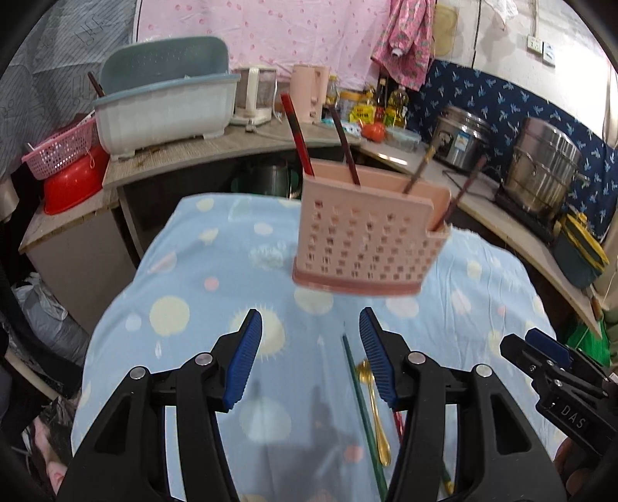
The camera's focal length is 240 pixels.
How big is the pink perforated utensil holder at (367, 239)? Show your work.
True span ≈ 16.3 cm
Opposite edges: (363, 295), (381, 169)
Apparent span = sqrt((381 - 363)^2 + (295 - 169)^2) = 127 px
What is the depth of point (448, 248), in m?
0.38
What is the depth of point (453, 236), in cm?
42.2
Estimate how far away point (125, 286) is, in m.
0.56
